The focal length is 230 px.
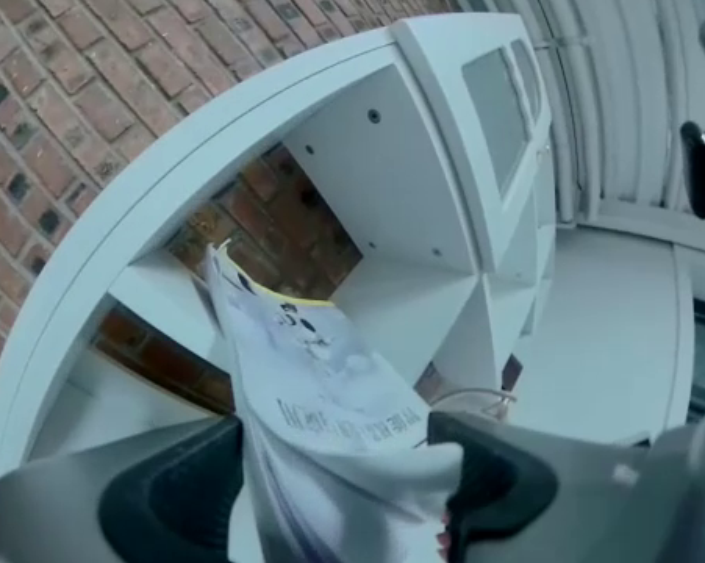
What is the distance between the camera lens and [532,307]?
71.4cm

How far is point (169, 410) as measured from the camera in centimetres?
27.5

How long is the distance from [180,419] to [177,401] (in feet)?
0.110

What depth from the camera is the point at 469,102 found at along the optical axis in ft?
0.661

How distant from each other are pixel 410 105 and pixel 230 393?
0.544m

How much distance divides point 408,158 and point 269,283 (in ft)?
1.089

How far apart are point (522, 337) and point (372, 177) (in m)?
0.911

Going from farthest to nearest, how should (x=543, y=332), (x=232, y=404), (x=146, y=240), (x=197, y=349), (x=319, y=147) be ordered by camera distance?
(x=543, y=332) → (x=232, y=404) → (x=319, y=147) → (x=197, y=349) → (x=146, y=240)

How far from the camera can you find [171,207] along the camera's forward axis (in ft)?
0.298

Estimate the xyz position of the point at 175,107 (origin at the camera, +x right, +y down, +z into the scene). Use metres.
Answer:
(-0.275, -0.289, 0.275)

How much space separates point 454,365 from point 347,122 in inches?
27.19

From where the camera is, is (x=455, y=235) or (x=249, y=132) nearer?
(x=249, y=132)

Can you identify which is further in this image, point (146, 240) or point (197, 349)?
point (197, 349)

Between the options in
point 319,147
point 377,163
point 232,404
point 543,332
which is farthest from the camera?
point 543,332

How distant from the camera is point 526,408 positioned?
0.822 metres

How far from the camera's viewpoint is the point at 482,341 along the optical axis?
0.455 m

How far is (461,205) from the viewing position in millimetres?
246

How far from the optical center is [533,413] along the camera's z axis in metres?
0.791

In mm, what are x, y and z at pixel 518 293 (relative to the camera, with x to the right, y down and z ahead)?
(522, 30, 668)

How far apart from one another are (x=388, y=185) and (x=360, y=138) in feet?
0.211

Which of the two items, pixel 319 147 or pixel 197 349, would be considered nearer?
pixel 197 349

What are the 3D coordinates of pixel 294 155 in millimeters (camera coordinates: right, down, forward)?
(-87, -197, 339)

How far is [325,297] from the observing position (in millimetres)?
531
